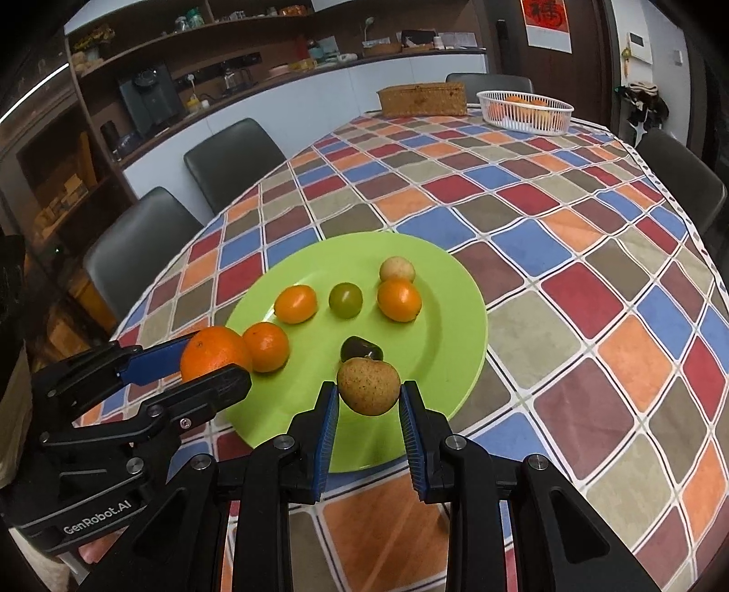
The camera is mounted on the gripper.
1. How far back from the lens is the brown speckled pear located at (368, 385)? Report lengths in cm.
The depth is 11.2 centimeters.
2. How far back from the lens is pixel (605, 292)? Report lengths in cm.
The depth is 19.0 centimeters.
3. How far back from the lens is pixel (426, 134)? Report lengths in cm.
The depth is 52.8 centimeters.
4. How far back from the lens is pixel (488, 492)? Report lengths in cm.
The depth is 5.6 centimeters.
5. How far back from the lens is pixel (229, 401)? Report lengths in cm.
The depth is 11.3 centimeters.
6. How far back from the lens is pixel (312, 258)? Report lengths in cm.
The depth is 27.5 centimeters.
